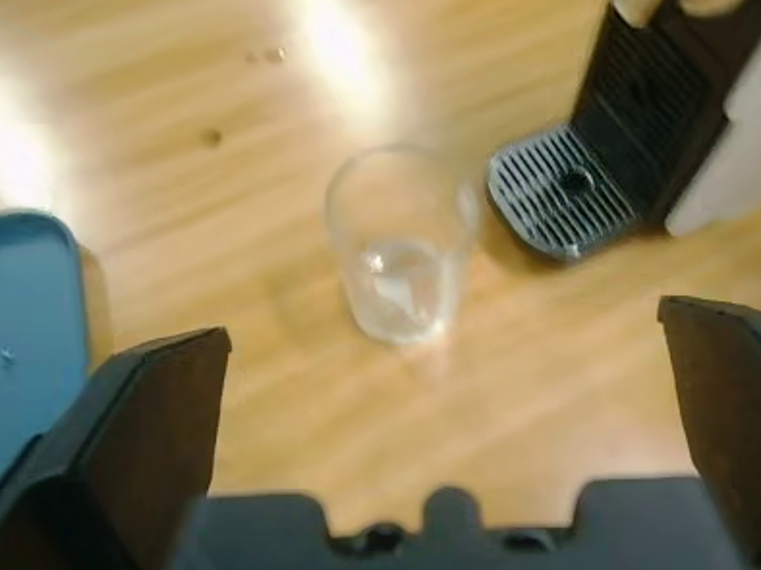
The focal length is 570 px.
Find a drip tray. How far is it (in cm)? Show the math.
Location: (549, 188)
Opposite edges: (514, 144), (597, 248)
Size in the image = √((597 − 514)² + (248 − 144)²) = 133 px
True size ≈ 8.5 cm
Distance = focal length × true size / size in the image = 570 × 8.5 / 133 = 36.4 cm
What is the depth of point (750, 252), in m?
0.367
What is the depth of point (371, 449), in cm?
30.9
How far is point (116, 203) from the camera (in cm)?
35.4
